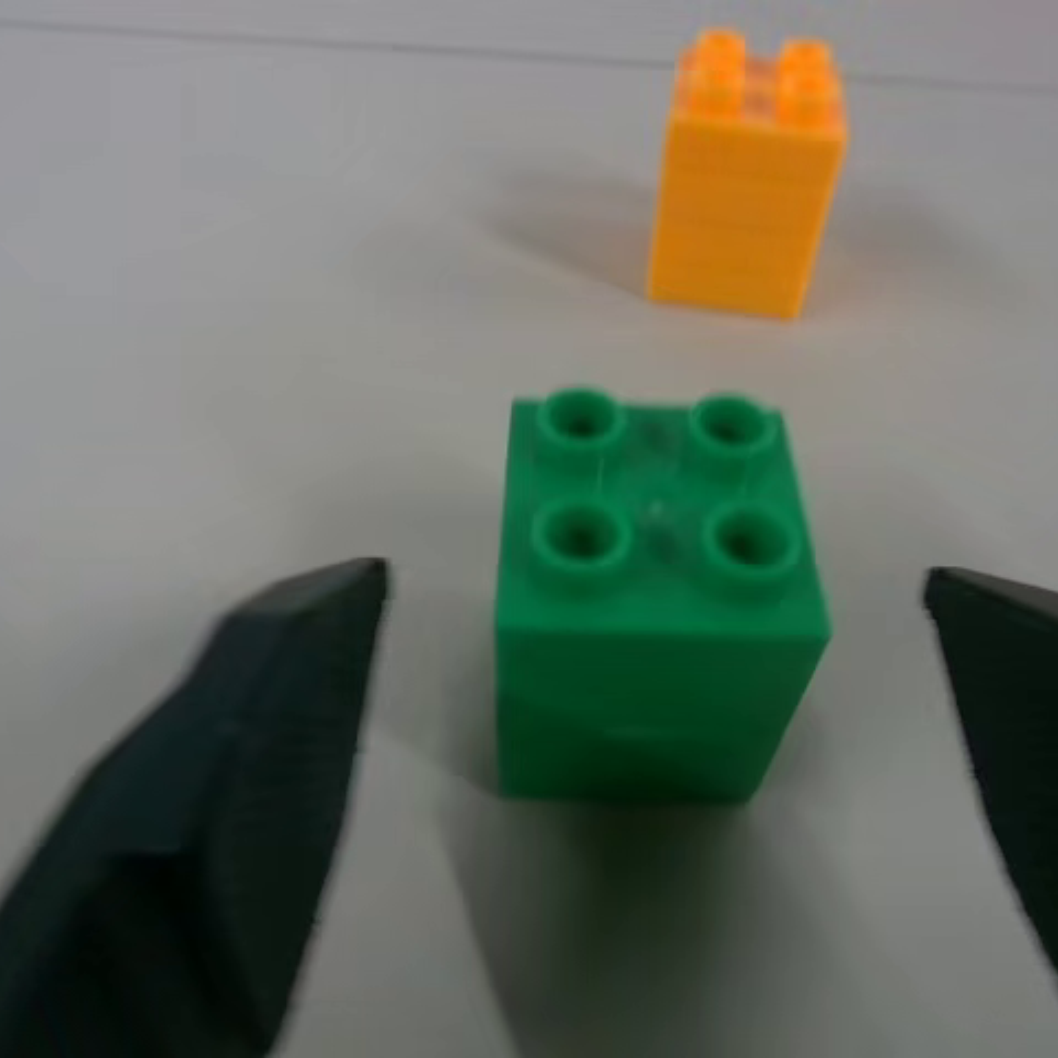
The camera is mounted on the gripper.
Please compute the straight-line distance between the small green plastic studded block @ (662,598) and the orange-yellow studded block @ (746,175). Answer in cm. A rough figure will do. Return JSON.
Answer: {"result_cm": 11}
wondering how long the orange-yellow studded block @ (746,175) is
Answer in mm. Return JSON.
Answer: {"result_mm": 50}
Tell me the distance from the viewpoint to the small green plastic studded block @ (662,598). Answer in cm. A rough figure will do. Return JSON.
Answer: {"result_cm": 9}
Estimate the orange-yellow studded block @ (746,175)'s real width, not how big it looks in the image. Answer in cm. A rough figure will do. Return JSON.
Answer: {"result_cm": 3}
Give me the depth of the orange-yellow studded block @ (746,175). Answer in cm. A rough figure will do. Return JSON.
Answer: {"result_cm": 17}
